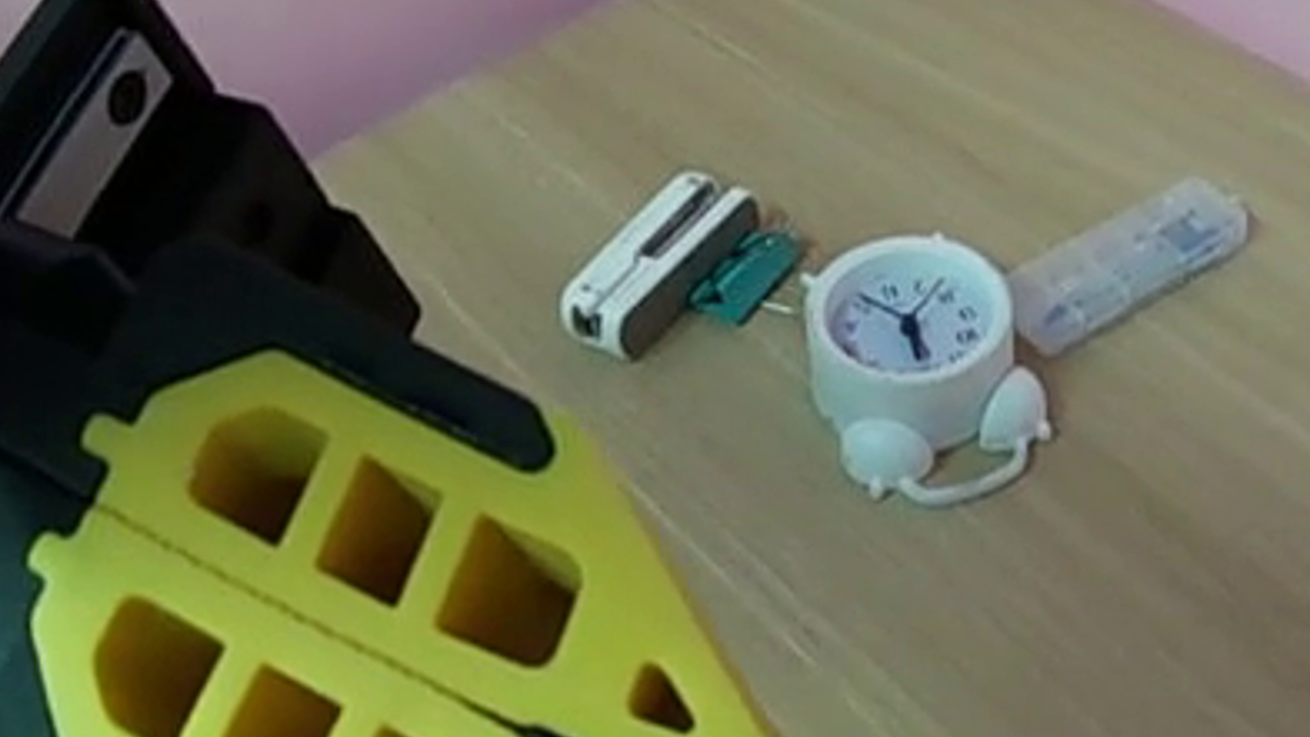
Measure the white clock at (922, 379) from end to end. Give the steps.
Actual size ≈ 11.6 cm
Edge pixels: (879, 242), (961, 499)
Size in pixels = √((961 − 879)² + (499 − 242)²) = 270 px
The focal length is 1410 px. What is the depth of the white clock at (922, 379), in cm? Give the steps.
Depth = focal length × actual size ÷ size in pixels = 1410 × 11.6 ÷ 270 = 60.6 cm
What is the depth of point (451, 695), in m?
0.108
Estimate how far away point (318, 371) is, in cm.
11.7
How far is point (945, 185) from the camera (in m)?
0.687
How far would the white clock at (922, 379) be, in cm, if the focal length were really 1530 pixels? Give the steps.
Depth = focal length × actual size ÷ size in pixels = 1530 × 11.6 ÷ 270 = 65.7 cm
